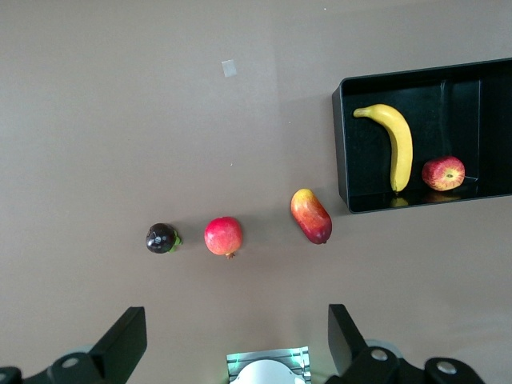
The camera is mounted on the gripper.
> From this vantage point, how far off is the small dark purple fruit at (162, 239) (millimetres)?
623 mm.
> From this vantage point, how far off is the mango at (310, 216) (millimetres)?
618 mm.
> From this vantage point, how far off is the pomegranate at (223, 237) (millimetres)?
611 mm.
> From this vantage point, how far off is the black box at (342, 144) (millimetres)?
578 mm.
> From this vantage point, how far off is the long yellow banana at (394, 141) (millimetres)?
613 mm.
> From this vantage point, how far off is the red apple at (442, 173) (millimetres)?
595 mm.
